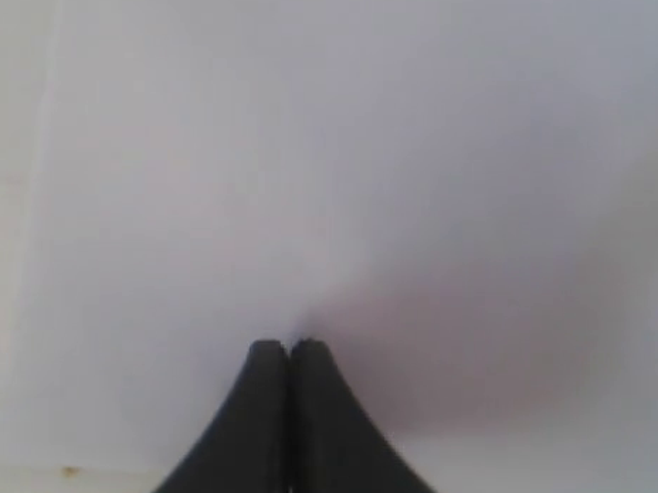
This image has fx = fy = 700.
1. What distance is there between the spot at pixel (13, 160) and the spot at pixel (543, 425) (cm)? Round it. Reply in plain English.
I'd say 11 centimeters.
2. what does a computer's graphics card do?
it handles drawing the images and video that show up on the screen.
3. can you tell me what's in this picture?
it's a blurry close-up of a pale, flat sheet-like surface with soft shadows on it, and a pair of dark gripper fingers poking in at the bottom.
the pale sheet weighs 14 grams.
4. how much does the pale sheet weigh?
14 grams
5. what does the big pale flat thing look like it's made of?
it looks like paper.
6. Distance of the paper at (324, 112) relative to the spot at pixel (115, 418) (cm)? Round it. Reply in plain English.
Roughly 7 centimeters.
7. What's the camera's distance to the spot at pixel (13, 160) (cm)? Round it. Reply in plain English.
It's 12 centimeters away.
